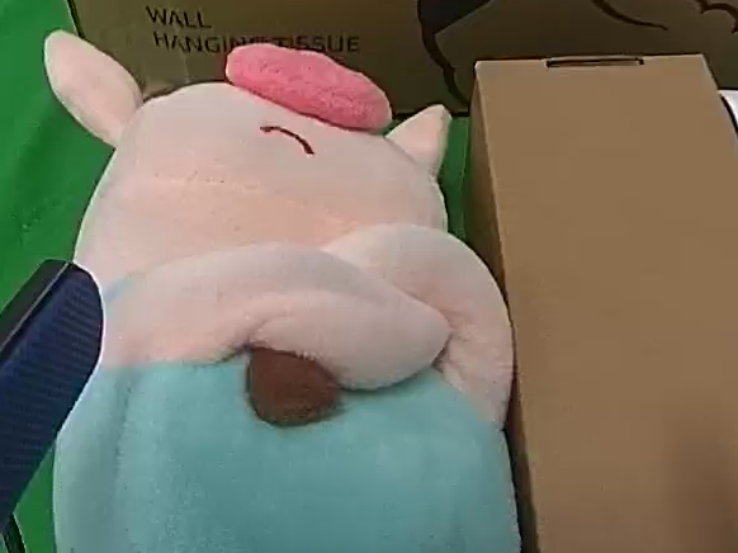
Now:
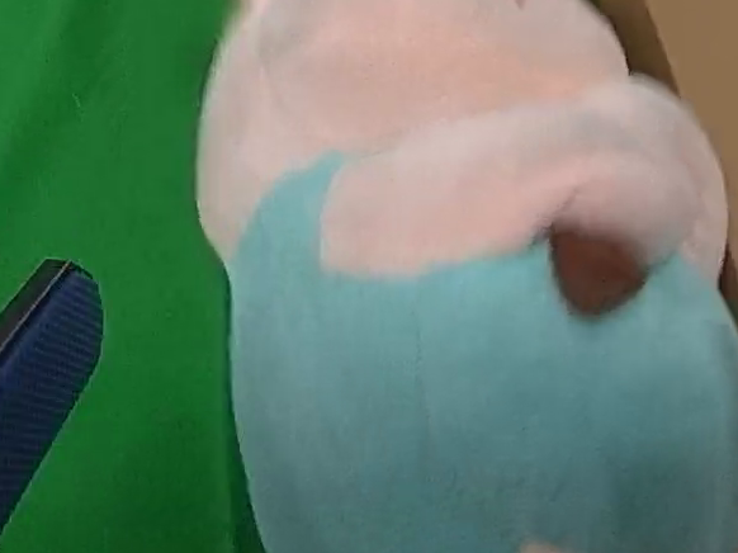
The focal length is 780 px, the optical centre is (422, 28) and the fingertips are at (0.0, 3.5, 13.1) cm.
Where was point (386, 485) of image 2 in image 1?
[85, 532]
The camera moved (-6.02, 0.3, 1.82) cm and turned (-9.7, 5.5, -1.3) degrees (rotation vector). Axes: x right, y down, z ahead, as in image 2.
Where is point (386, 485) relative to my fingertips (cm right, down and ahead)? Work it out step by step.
Match in image 1: (85, 532)
Lens distortion: too large to triangulate
Depth ≈ 9.6 cm
Right of the camera ≈ -0.5 cm
Down from the camera ≈ 6.4 cm
Offset = (right, down, depth) − fingertips = (-0.5, 6.4, 9.6) − (0.0, 3.5, 13.1) = (-0.5, 2.9, -3.5) cm
Would closing now pinch that exact spot? no
